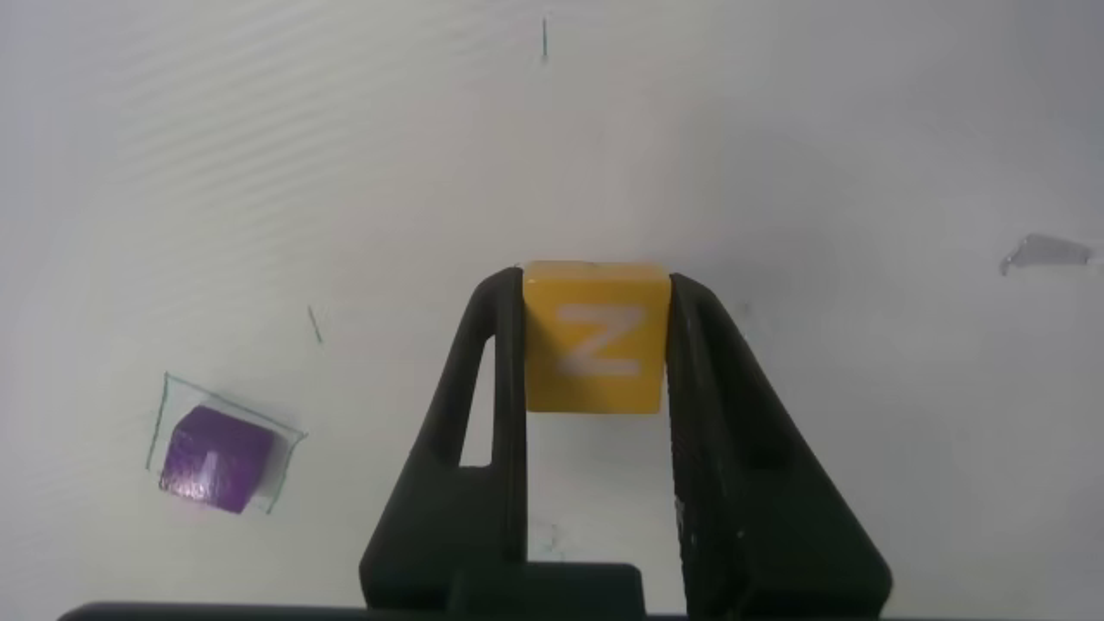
Give me the width of the block seen at column 219, row 447, please. Use inches.
Answer:
about 1.3 inches
From where this photo was taken, how far away is the block seen at column 219, row 447? Use inches.
Answer:
about 7.7 inches
